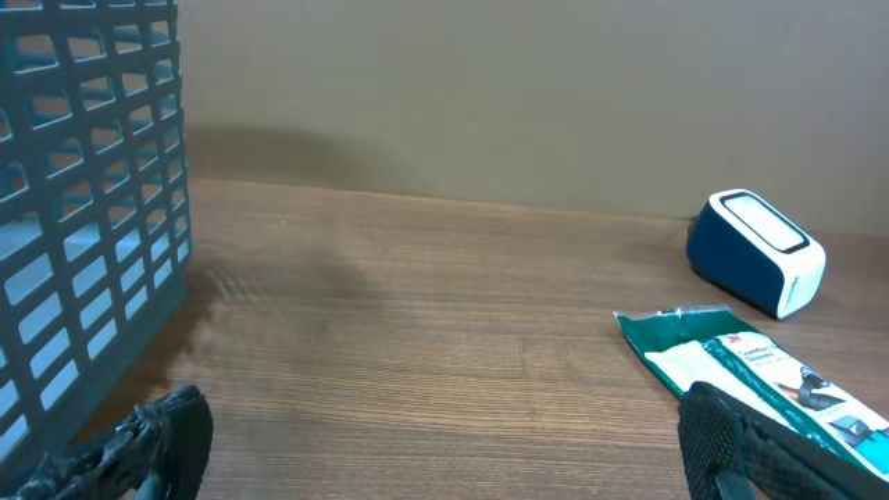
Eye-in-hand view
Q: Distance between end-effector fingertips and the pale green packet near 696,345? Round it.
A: 36 cm
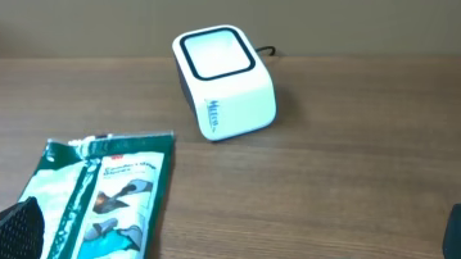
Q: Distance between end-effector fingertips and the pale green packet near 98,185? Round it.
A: 32 cm
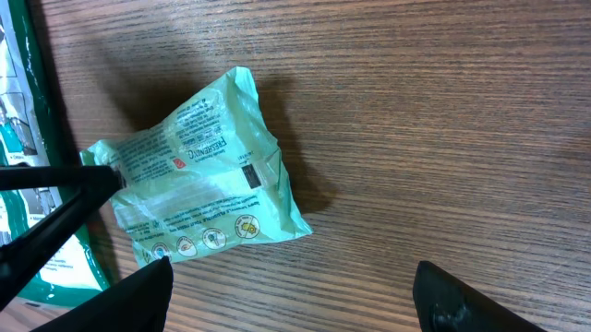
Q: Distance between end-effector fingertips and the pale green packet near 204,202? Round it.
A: 7 cm
